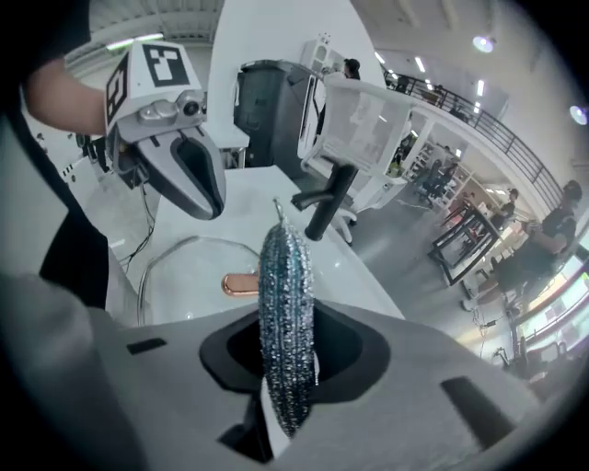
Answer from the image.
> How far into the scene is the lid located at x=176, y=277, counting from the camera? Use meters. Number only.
0.266
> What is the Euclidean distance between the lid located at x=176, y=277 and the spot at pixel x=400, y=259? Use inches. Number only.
61.5
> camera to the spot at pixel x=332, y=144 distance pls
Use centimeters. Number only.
71.0
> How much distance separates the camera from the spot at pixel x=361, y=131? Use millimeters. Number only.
528
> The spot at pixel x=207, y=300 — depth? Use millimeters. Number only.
260
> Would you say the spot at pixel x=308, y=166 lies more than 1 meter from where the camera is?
No.
